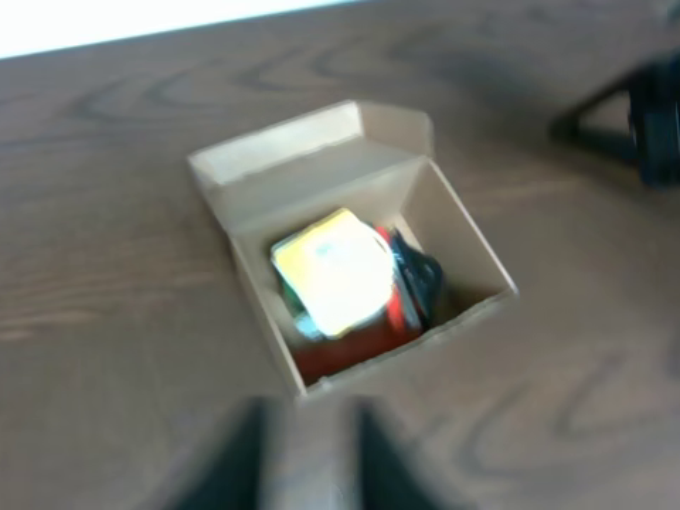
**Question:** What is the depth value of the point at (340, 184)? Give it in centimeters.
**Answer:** ~39.6 cm

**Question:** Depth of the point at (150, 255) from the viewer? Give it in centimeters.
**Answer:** ~44.9 cm

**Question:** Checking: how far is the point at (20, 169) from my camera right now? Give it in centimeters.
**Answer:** ~46.7 cm

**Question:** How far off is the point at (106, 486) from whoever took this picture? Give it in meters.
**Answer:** ~0.364 m

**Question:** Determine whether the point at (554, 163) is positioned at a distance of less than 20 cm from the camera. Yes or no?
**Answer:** no

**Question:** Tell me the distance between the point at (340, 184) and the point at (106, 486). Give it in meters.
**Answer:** ~0.319 m

